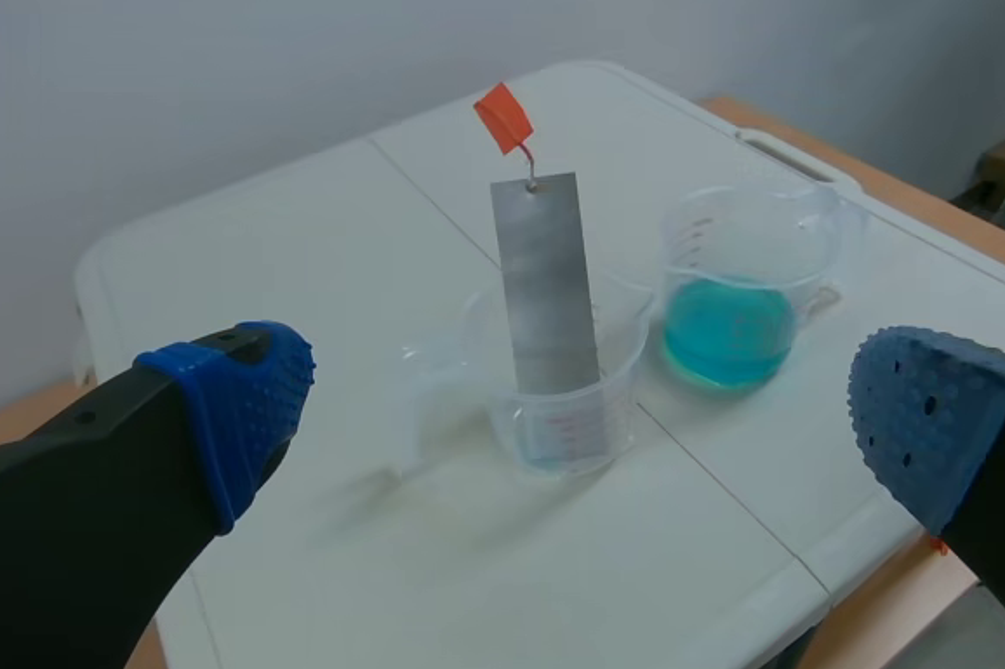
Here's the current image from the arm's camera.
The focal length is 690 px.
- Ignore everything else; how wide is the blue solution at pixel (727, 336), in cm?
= 7
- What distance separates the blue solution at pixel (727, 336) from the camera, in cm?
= 38
